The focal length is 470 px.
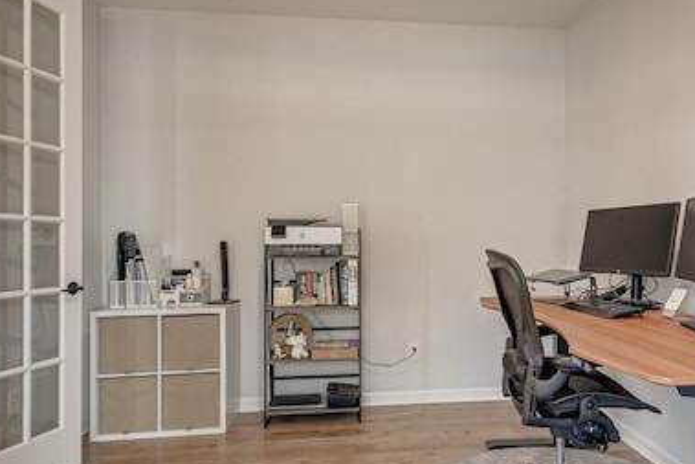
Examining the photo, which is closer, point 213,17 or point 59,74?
point 59,74

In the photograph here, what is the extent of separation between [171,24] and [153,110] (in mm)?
574

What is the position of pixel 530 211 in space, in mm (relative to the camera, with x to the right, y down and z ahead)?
(1325, -144, 3197)

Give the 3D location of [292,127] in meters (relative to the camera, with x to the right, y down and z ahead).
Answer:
(-0.33, -0.69, 3.27)

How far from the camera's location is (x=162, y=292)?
120 inches

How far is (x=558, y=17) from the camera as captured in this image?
307cm

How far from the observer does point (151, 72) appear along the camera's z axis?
3301mm

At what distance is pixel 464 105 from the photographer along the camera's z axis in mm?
3246

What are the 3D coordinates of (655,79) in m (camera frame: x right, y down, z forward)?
(1.57, -0.78, 2.20)

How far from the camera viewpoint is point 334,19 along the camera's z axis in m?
3.28

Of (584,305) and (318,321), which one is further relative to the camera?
(318,321)

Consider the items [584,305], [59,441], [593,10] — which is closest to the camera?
[584,305]

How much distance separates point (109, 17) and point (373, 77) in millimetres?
1711

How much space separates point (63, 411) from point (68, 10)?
1.91 metres

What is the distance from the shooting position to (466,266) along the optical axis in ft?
10.5

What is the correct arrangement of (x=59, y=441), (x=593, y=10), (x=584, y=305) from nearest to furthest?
(x=584, y=305) < (x=59, y=441) < (x=593, y=10)

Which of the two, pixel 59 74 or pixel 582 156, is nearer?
pixel 59 74

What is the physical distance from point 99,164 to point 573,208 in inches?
123

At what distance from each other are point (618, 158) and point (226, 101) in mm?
2492

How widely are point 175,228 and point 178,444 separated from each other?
52.2 inches

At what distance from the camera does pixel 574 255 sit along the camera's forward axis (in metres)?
2.99

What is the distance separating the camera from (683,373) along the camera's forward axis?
0.92 meters

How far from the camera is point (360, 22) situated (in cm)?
328
